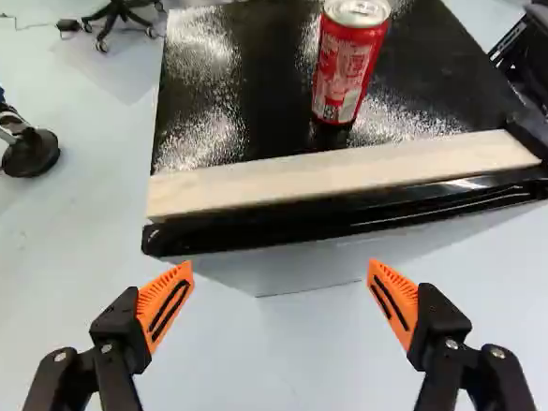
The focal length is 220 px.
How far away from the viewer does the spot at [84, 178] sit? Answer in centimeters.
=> 124.2
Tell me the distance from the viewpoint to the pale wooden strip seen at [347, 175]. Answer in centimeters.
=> 23.5
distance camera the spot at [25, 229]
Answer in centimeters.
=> 113.0
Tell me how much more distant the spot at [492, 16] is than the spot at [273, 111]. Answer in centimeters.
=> 152.3
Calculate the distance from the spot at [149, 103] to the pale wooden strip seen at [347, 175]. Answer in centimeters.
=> 162.0
